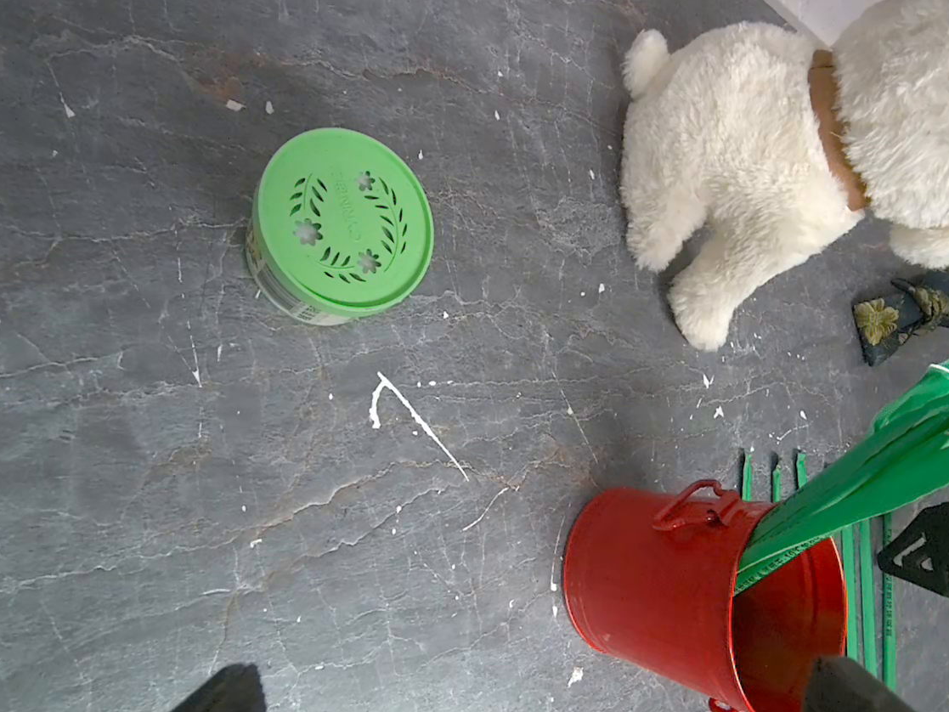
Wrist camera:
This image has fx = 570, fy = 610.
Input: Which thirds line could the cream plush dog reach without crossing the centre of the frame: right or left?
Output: right
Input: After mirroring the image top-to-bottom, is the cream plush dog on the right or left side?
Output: right
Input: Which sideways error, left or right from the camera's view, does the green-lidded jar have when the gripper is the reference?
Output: left
